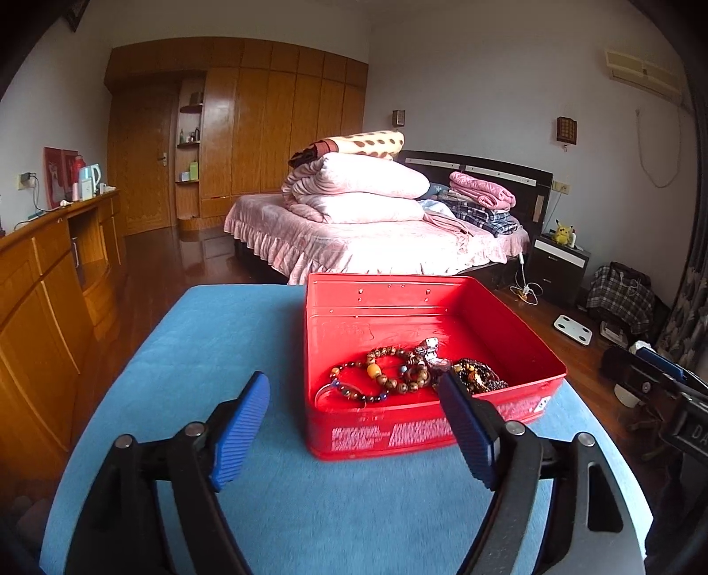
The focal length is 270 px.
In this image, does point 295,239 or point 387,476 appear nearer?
point 387,476

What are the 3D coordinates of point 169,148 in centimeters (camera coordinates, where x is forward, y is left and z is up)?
(245.4, 234.8, 194.6)

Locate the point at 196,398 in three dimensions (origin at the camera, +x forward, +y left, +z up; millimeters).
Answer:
(225, 157, -97)

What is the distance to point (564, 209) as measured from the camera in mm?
1726

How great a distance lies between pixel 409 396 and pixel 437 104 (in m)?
3.30

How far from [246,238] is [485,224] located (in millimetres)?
1608

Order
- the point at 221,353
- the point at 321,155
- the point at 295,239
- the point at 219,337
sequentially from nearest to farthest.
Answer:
the point at 221,353, the point at 219,337, the point at 321,155, the point at 295,239

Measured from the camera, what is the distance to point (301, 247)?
3.711 feet

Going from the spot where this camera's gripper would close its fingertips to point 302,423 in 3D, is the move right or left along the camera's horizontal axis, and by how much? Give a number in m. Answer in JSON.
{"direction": "left", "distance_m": 0.046}

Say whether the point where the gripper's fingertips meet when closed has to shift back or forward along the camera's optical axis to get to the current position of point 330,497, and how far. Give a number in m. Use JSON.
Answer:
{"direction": "forward", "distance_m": 0.030}

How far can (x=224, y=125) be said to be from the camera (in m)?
2.40

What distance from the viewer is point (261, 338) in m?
0.32

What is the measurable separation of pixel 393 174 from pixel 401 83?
106.48 inches

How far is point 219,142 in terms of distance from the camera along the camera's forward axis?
8.121 feet

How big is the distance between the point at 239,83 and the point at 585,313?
4.22m

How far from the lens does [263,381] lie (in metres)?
0.10

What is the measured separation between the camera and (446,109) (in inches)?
91.97

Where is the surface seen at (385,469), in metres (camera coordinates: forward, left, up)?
(0.186, -0.025, -0.134)

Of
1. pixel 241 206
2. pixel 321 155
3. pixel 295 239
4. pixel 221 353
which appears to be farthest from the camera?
pixel 241 206

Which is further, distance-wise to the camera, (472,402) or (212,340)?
(212,340)

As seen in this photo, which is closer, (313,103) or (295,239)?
(295,239)

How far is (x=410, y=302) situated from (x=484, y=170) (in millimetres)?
2544

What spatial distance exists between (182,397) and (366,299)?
0.27 m

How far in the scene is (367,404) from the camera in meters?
0.24

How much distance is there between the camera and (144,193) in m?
2.52

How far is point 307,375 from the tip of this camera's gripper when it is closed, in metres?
0.07

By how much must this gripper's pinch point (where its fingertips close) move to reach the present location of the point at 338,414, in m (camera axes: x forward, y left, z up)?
(0.029, 0.009, -0.036)
